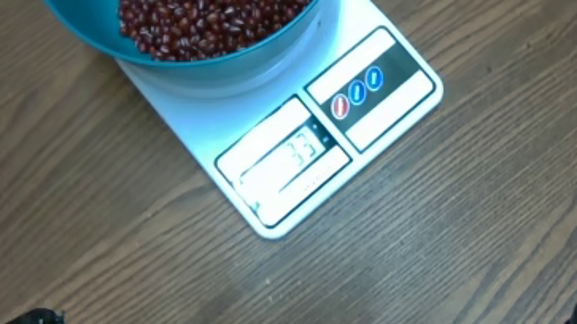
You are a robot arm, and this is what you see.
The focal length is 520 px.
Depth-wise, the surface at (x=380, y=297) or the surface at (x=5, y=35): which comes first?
the surface at (x=380, y=297)
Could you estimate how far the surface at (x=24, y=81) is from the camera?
37.1 cm
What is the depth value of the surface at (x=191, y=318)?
32.6 cm
